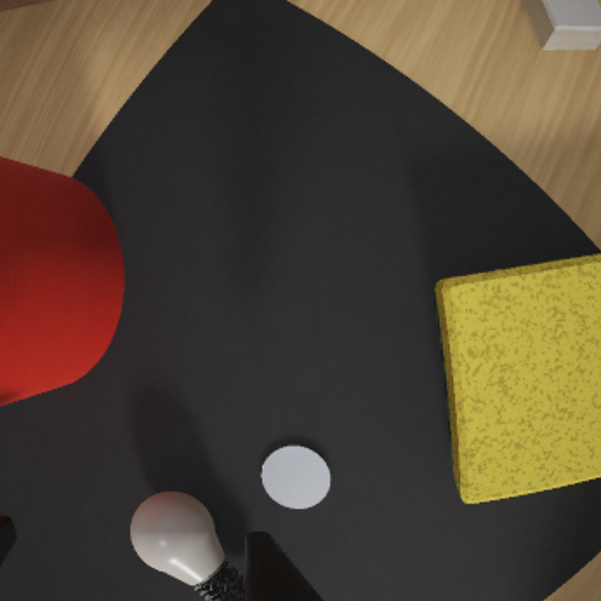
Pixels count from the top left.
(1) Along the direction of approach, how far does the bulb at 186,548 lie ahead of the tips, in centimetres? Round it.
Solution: 2 centimeters
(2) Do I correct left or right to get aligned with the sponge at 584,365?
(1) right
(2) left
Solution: 1
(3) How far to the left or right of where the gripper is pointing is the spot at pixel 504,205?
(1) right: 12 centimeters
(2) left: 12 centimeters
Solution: 1
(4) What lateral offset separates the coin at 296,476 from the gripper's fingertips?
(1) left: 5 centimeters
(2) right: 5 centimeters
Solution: 2
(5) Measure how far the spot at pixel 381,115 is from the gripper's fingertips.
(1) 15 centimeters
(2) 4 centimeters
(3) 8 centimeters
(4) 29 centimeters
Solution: 1
